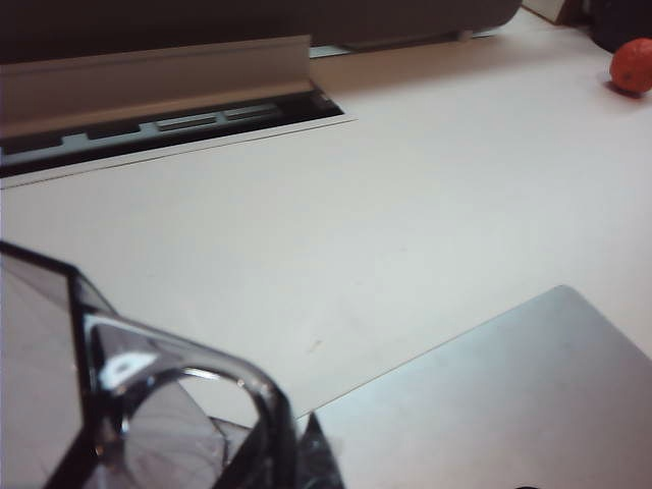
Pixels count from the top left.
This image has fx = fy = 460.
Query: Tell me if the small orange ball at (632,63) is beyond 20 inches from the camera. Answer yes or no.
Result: yes
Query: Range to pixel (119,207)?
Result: 16.3 inches.
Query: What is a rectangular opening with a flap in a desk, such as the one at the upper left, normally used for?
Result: It is normally used for passing cables through the desk.
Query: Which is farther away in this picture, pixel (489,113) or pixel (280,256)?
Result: That would be pixel (489,113).
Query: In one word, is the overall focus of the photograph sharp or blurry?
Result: Blurry
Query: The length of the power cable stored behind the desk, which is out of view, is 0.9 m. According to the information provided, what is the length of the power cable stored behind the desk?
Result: The power cable is 0.9 m long.
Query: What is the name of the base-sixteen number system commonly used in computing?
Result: The hexadecimal system
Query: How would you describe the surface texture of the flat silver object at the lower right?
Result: Its surface is smooth and plain with a metallic appearance.
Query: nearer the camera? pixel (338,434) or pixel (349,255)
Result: Pixel (338,434) is closer.
